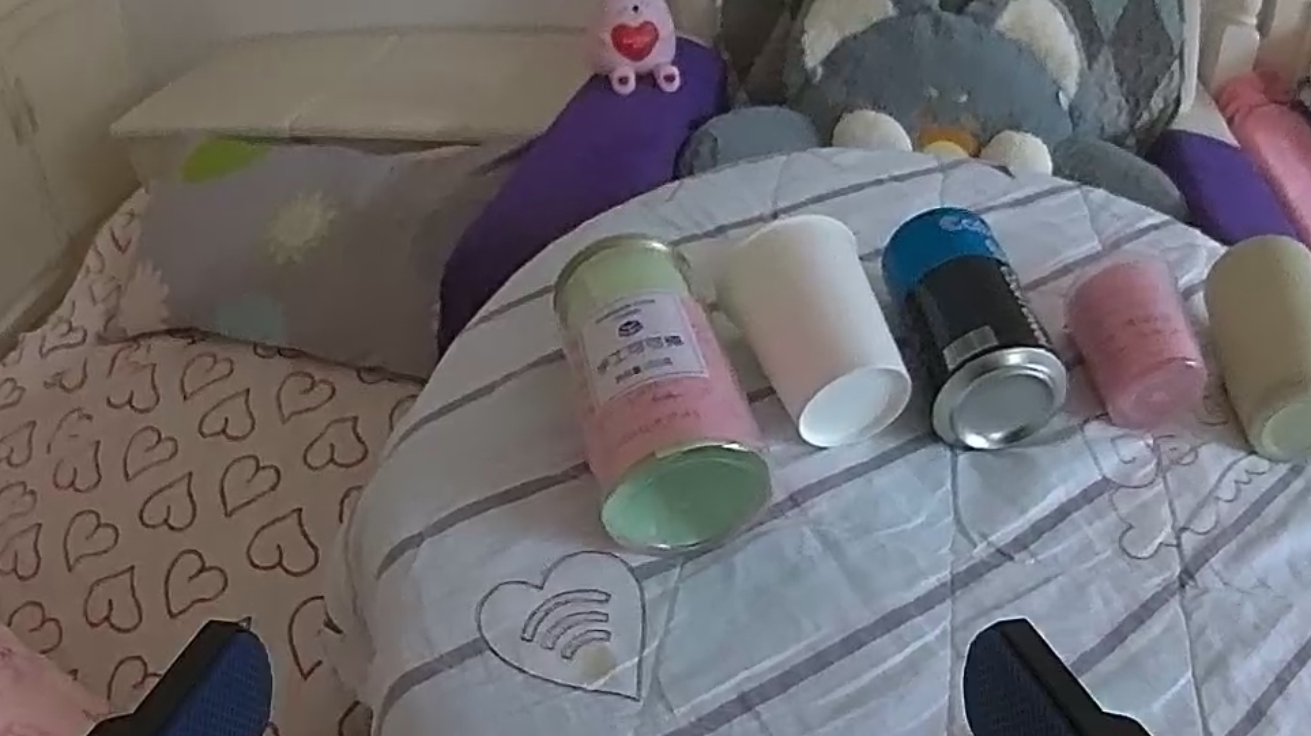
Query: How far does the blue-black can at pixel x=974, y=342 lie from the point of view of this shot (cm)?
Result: 32.2
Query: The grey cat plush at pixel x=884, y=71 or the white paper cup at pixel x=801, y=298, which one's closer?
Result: white paper cup
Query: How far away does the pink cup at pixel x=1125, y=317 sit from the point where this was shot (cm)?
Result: 33.6
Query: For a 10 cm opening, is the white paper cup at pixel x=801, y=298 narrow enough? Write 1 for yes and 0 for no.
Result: 1
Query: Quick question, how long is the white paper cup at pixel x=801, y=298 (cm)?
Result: 10.1
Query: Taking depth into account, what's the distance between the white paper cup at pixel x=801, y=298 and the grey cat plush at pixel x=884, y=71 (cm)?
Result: 69.8
